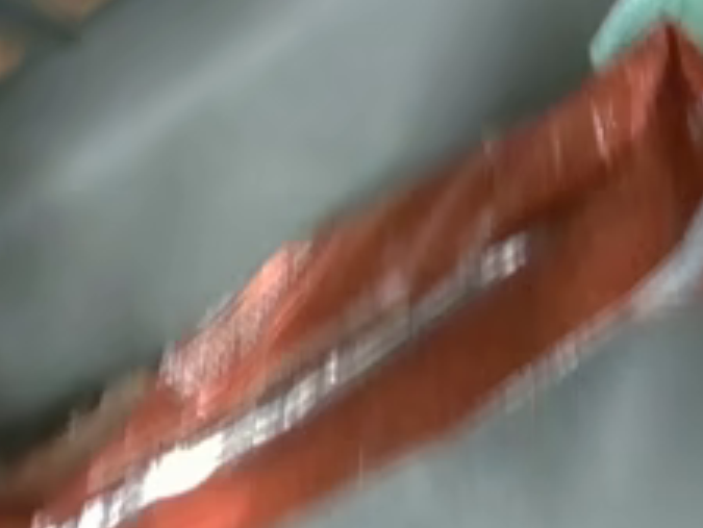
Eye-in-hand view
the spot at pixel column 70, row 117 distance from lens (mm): 186
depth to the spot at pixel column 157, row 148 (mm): 184
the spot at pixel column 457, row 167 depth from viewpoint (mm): 166
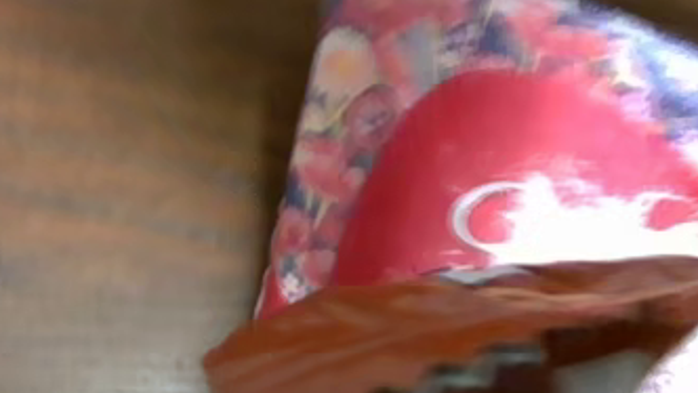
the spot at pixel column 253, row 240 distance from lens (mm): 182
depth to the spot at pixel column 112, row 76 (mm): 174
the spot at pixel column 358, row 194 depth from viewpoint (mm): 133
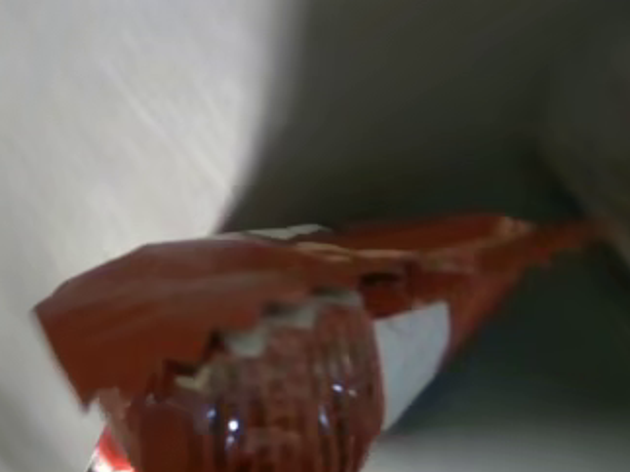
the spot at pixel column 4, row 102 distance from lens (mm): 117
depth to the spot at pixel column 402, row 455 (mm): 135
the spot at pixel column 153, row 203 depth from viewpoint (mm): 121
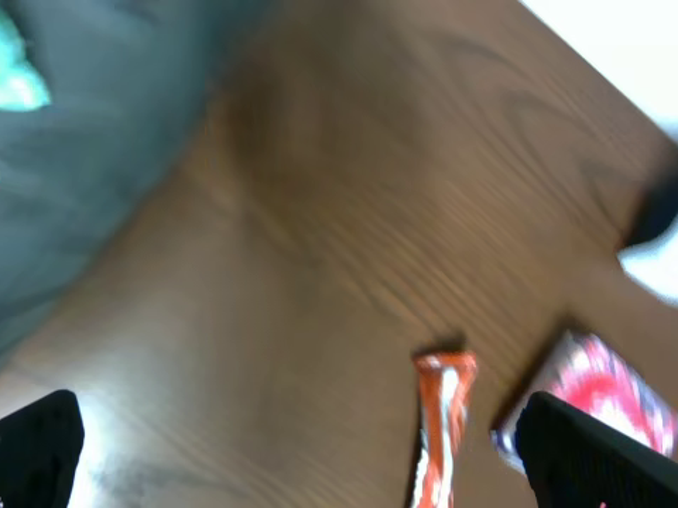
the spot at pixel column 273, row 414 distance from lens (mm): 367
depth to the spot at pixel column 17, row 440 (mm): 72
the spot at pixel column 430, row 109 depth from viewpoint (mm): 438
